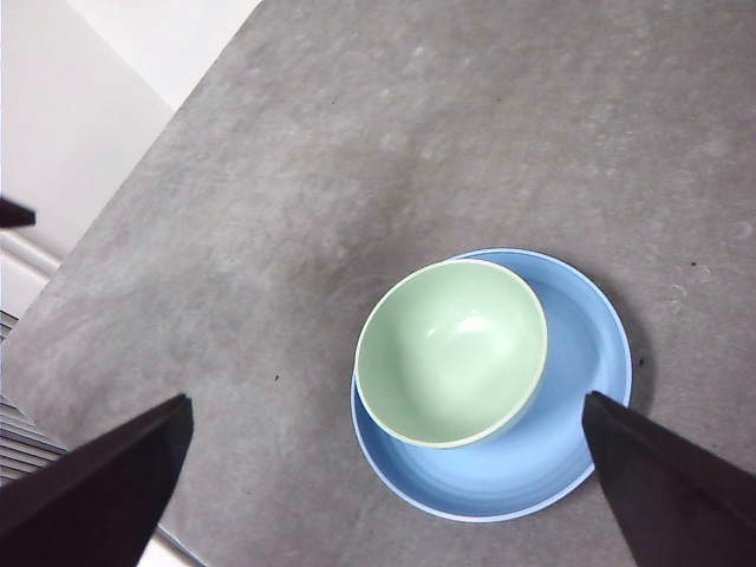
**Question:** The green bowl at pixel <453, 351> right of the gripper?
**Answer:** yes

**Question:** how far forward must the claw go to be level with the green bowl at pixel <453, 351>
(in centimetres) A rough figure will do.
**Answer:** 26 centimeters

